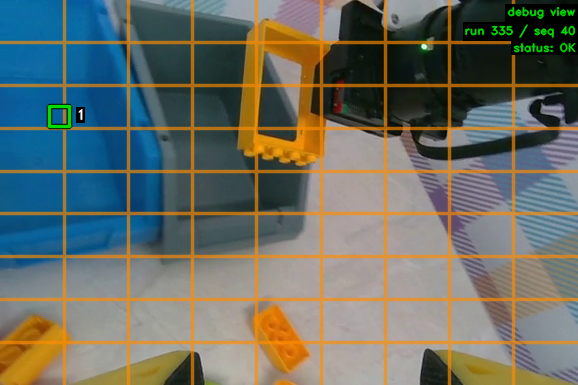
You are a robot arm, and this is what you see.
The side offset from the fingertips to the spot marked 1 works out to 0.263 m left.
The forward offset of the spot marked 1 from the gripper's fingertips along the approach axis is 0.346 m.
